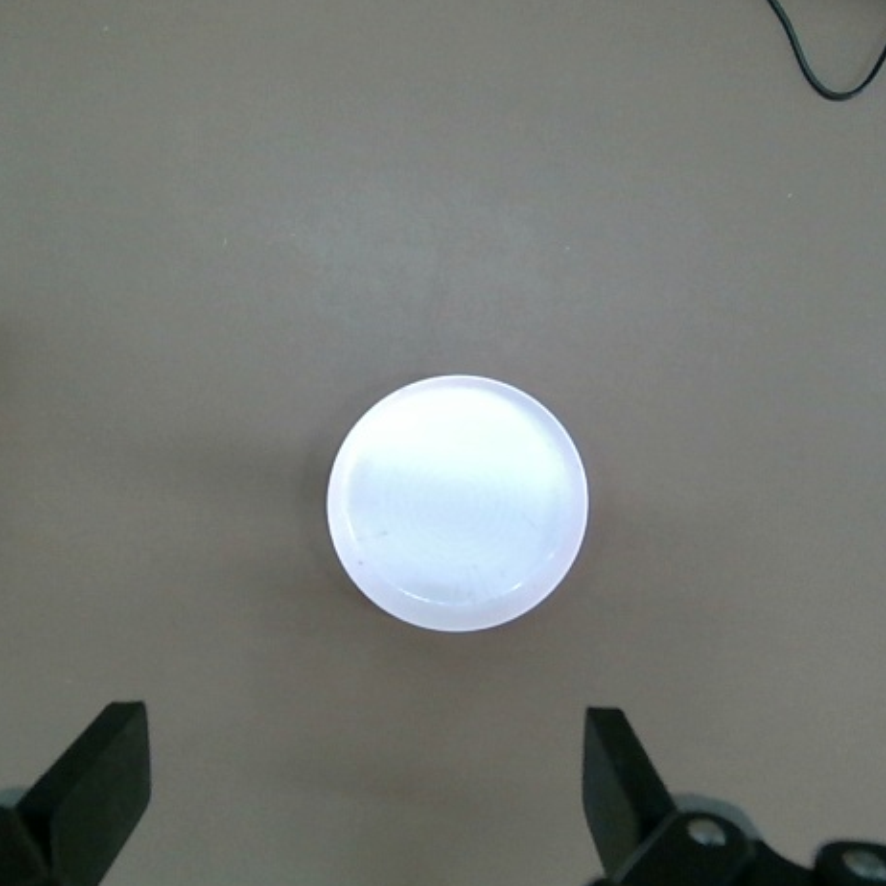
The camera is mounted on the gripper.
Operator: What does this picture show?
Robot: A round, white, plate-like object lies on a plain grey-brown surface, with two black gripper fingers at the bottom and a dark cable in the top right corner.
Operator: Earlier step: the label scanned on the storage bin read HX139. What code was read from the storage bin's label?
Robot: HX139
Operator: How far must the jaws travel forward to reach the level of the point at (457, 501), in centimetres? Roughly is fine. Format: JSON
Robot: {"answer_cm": 38}
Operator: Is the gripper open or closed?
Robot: The gripper is open.
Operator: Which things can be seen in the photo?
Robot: White round dish-like object, dark cable, black gripper fingers
